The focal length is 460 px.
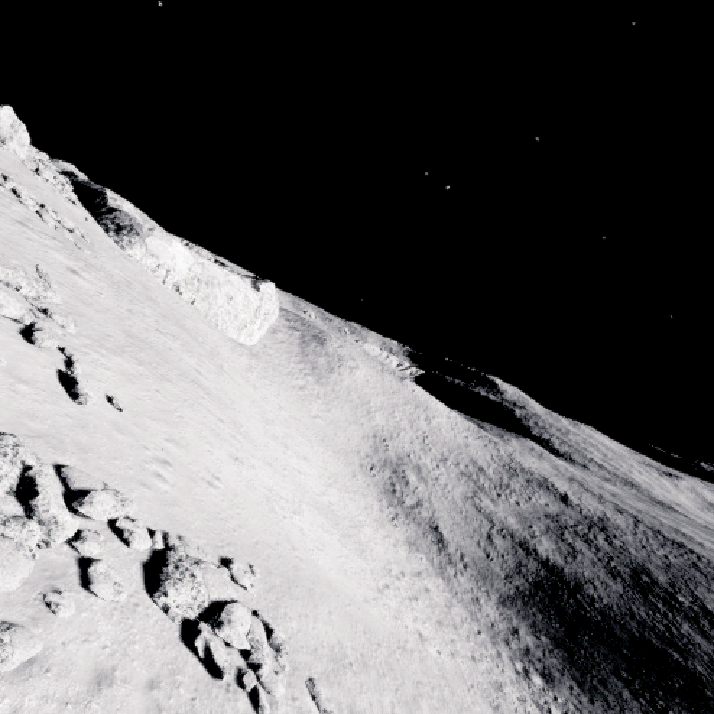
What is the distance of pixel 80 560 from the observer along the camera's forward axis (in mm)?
8911

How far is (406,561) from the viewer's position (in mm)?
37923

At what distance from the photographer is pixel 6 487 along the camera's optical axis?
849cm

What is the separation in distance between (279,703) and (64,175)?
1888 inches

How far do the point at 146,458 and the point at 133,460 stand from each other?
2.47ft

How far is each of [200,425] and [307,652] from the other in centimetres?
1080

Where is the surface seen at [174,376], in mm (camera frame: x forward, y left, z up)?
(22844, 9011, -1006)

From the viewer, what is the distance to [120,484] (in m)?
12.2

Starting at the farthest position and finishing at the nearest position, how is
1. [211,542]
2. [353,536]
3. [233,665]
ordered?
[353,536], [211,542], [233,665]

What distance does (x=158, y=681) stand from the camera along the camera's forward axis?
26.2 feet

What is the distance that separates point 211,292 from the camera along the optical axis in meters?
47.6

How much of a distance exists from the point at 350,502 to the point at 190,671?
32603mm

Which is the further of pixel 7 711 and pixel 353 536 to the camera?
pixel 353 536

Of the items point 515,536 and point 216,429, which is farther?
point 515,536

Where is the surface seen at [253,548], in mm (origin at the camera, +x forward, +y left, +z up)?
(16137, 3603, -6732)

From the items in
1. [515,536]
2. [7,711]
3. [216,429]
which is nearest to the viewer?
[7,711]

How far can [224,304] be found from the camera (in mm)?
48808

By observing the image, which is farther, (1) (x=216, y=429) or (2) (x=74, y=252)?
(2) (x=74, y=252)

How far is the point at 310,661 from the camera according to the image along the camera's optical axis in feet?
42.8

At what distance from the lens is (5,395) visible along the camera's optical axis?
11141mm

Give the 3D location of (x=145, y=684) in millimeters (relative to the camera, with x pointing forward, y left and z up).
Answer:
(7709, 3541, -5500)

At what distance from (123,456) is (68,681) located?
757cm

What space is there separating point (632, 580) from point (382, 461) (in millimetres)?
33165
